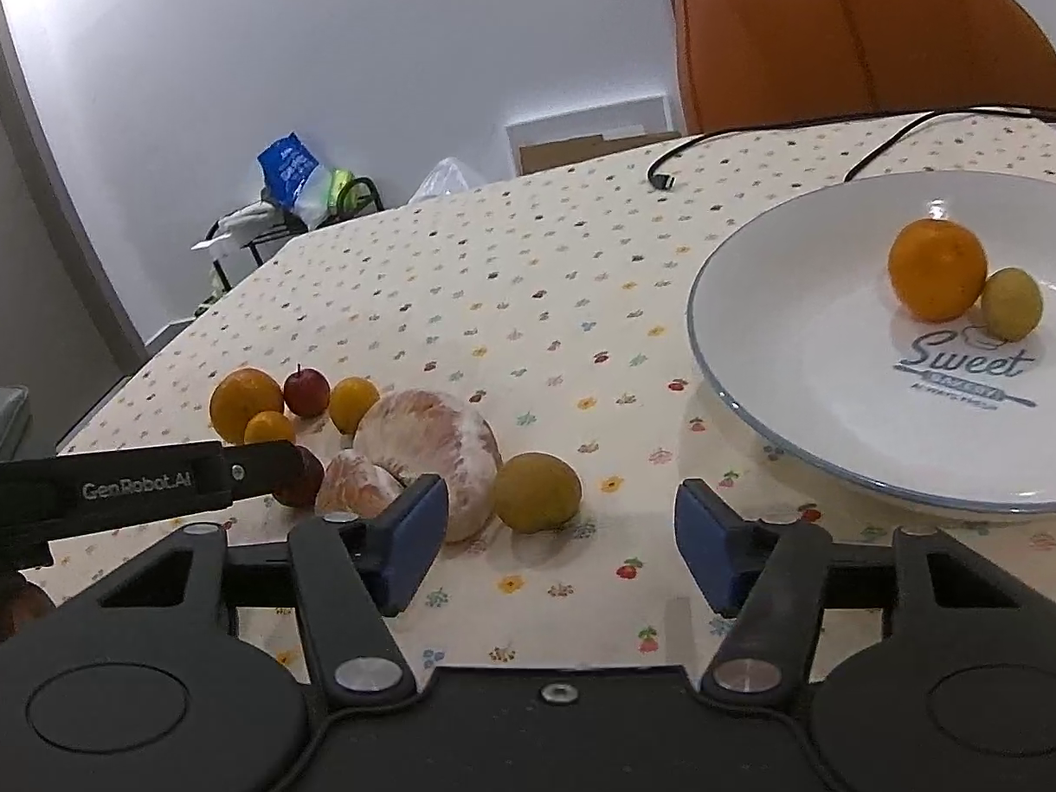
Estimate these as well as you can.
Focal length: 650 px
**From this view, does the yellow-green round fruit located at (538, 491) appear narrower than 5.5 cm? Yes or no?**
Yes.

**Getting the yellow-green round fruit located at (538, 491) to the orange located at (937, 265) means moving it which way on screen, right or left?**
Right.

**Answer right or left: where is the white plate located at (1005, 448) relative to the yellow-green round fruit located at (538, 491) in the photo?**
Right.

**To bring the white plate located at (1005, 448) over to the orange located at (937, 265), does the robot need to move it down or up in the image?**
Up.

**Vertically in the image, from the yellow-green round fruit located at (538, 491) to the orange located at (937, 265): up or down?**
Up.

